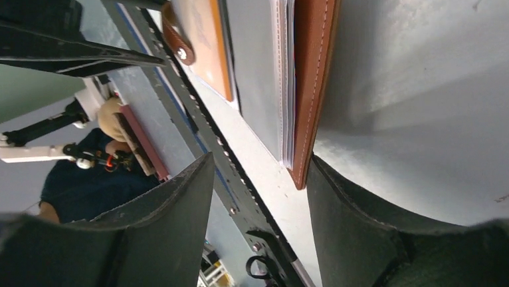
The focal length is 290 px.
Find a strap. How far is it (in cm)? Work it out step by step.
Position in the image: (180, 46)
Edges: (162, 9), (188, 64)
Span in the image = √((188 − 162)² + (64 − 9)²) = 61 px
Real span ≈ 4.4 cm
Depth = focal length × real span / span in the image = 290 × 4.4 / 61 = 20.9 cm
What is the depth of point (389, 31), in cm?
9.8
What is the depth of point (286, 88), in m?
0.121
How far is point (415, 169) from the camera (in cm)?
11.7
